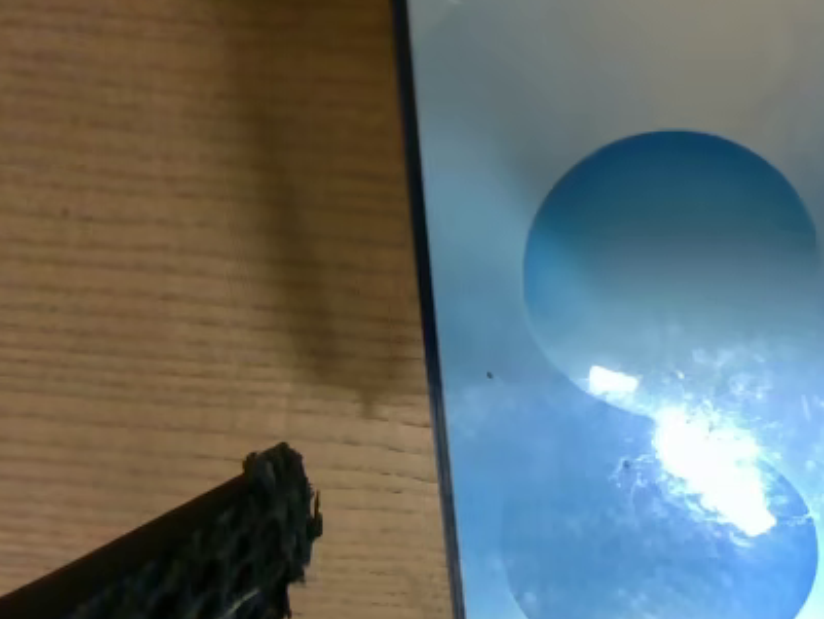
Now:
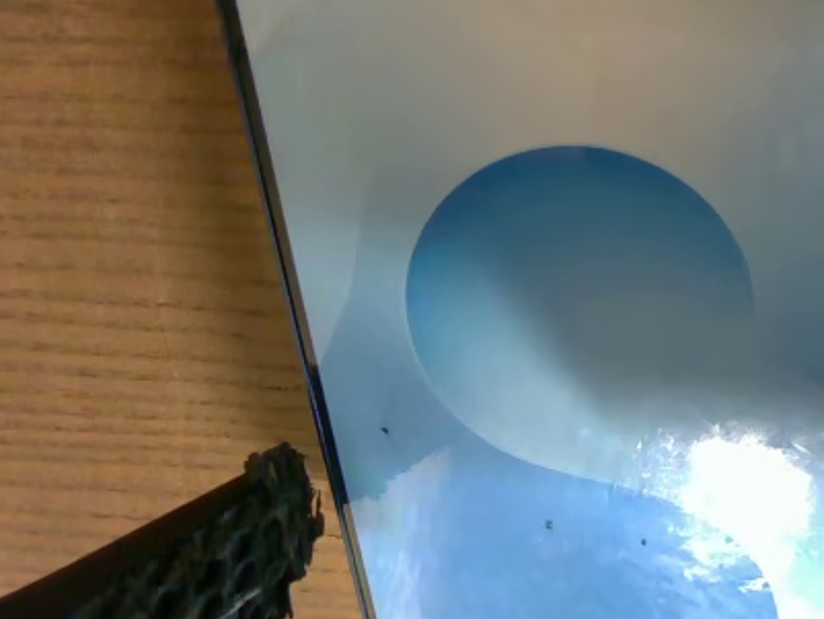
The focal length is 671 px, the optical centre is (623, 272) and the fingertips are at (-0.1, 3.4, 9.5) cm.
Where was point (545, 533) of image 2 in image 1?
[619, 473]
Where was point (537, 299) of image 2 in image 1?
[635, 261]
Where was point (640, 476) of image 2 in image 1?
[710, 420]
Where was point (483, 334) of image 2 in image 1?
[586, 290]
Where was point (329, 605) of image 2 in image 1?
[405, 545]
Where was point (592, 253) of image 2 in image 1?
[687, 224]
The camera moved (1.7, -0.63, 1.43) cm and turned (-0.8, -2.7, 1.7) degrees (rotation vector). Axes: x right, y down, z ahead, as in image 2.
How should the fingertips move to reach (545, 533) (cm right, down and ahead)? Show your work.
Same point in image 1: (619, 473)
Lens distortion: small
Corrected for the turn = (619, 473) rotated by (0.8, 2.7, -1.7) degrees = (656, 463)
Shift in x = 656 - 545 = 111 px
Pixels from centre = 656 - 623 = 33 px
Depth = (focal length × move right - pixels from centre × move ahead) / shift = (671 × 1.7 - 33 × 1.43) / 111 = (1140.7 - 47.19) / 111 = 1093.51 / 111 = 9.9 cm
Right of the camera = (x - centre x) × depth / focal length = (545 - 623) × 9.9 / 671 = -1.2 cm
Down from the camera = (y - centre y) × depth / focal length = (533 - 272) × 9.9 / 671 = 3.9 cm
Offset = (right, down, depth) - fingertips = (-1.2, 3.9, 9.9) - (-0.1, 3.4, 9.5) = (-1.1, 0.5, 0.4) cm
Between the fingers? yes
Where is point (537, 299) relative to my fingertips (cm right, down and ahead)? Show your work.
Same point in image 1: (635, 261)
Lens distortion: small
Corrected for the turn = (635, 261) rotated by (0.8, 2.7, -1.7) degrees = (666, 251)
Shift in x = 666 - 537 = 129 px
Pixels from centre = 666 - 623 = 43 px
Depth = (focal length × move right - pixels from centre × move ahead) / shift = (671 × 1.7 - 43 × 1.43) / 129 = (1140.7 - 61.49) / 129 = 1079.21 / 129 = 8.4 cm
Right of the camera = (x - centre x) × depth / focal length = (537 - 623) × 8.4 / 671 = -1.1 cm
Down from the camera = (y - centre y) × depth / focal length = (299 - 272) × 8.4 / 671 = 0.3 cm
Offset = (right, down, depth) - fingertips = (-1.1, 0.3, 8.4) - (-0.1, 3.4, 9.5) = (-1.0, -3.1, -1.1) cm
Between the fingers? no
